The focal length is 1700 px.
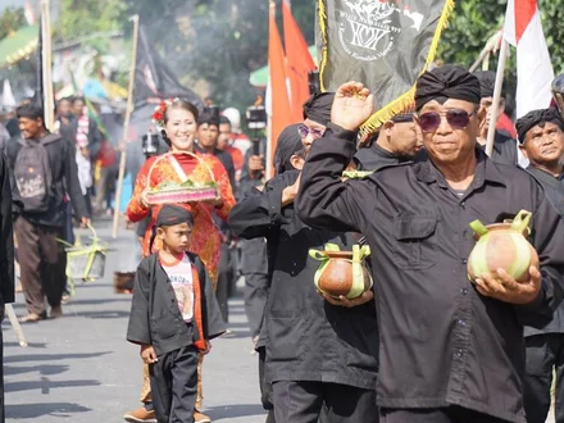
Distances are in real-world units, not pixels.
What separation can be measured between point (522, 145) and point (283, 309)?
1716 millimetres

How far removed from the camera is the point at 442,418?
5.55 meters

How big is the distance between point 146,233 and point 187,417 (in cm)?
178

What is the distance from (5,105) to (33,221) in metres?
22.1

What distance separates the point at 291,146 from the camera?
7.52m

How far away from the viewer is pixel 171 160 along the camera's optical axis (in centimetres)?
1085

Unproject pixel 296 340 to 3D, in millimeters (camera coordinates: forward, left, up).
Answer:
(7031, -61, -532)

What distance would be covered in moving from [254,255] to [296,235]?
7189 mm

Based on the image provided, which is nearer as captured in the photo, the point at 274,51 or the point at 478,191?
the point at 478,191

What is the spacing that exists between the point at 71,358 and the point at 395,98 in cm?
577

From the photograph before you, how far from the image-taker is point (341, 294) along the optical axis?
6.45 meters

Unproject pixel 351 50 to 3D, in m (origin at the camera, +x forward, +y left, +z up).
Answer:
(8.80, -0.36, 0.83)

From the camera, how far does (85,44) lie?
219 feet

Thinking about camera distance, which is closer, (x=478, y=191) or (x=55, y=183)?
(x=478, y=191)

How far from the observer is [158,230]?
985cm

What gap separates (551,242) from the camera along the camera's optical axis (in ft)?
18.7

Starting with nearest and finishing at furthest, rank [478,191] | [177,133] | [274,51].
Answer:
[478,191] → [177,133] → [274,51]

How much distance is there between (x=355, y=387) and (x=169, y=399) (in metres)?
2.70

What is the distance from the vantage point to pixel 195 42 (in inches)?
1537

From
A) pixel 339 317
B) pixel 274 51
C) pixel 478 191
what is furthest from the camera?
pixel 274 51

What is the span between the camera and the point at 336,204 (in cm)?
581

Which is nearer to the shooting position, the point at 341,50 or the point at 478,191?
the point at 478,191

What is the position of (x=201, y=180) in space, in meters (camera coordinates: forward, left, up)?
(10.64, 0.50, 0.20)
